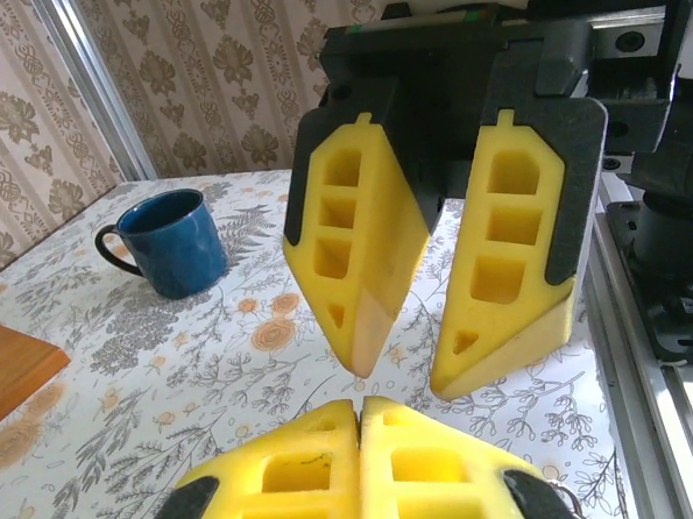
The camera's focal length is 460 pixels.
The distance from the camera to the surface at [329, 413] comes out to 84 mm.
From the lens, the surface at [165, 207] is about 492 mm away.
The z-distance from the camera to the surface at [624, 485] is 243 mm.
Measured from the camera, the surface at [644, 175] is 304 mm away.
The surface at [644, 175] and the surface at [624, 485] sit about 198 mm from each other.
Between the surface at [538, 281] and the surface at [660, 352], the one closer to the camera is the surface at [538, 281].
